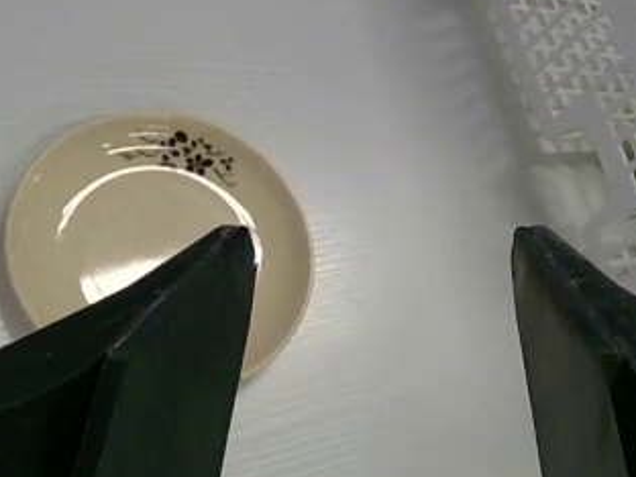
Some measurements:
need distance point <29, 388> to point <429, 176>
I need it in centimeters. About 44.5 centimeters
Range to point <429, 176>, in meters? About 0.510 meters
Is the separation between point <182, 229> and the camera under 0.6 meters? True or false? True
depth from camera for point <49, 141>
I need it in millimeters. About 416 millimeters
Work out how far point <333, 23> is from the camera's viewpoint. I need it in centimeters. About 53.4 centimeters
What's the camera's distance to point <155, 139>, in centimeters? About 43.3 centimeters
